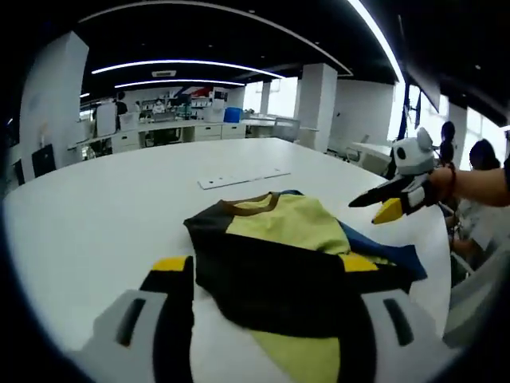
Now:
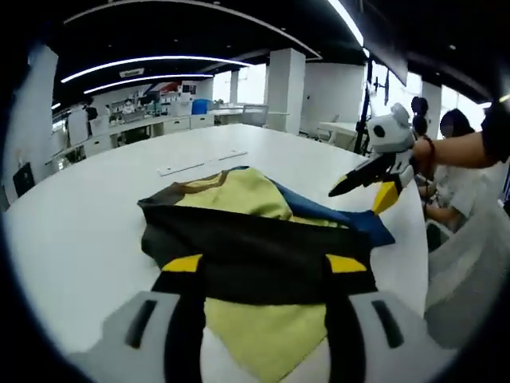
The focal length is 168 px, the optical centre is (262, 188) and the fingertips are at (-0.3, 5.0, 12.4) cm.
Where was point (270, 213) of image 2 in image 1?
[333, 249]
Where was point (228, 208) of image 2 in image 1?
[292, 242]
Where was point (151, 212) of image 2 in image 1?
[203, 238]
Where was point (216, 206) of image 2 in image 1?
[274, 236]
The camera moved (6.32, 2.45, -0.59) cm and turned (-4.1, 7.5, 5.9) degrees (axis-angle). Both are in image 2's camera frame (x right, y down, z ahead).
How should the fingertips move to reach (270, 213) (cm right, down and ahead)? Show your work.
In image 1: (333, 249)
Lens distortion: too large to triangulate
Estimated depth ≈ 21.5 cm
Right of the camera = (x - centre x) × depth / focal length = (270 - 262) × 21.5 / 168 = 1.0 cm
Down from the camera = (y - centre y) × depth / focal length = (213 - 188) × 21.5 / 168 = 3.2 cm
From the fingertips = (right, down, depth) - fingertips = (1.0, 3.2, 21.5) - (-0.3, 5.0, 12.4) = (1.3, -1.8, 9.1) cm
Between the fingers? no
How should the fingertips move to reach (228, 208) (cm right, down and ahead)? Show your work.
In image 1: (292, 242)
Lens distortion: small
With the camera's turn undone = (292, 242) rotated by (4.1, -7.5, -5.9) degrees = (274, 226)
Disparity in x = 274 - 228 = 46 px
Pixels from centre = 274 - 262 = 12 px
Depth = (focal length × move right - pixels from centre × move ahead) / disparity = (168 × 6.32 - 12 × (-0.59)) / 46 = (1061.76 - (-7.08)) / 46 = 1068.84 / 46 = 23.2 cm
Right of the camera = (x - centre x) × depth / focal length = (228 - 262) × 23.2 / 168 = -4.7 cm
Down from the camera = (y - centre y) × depth / focal length = (208 - 188) × 23.2 / 168 = 2.8 cm
From the fingertips = (right, down, depth) - fingertips = (-4.7, 2.8, 23.2) - (-0.3, 5.0, 12.4) = (-4.4, -2.2, 10.8) cm
Between the fingers? no
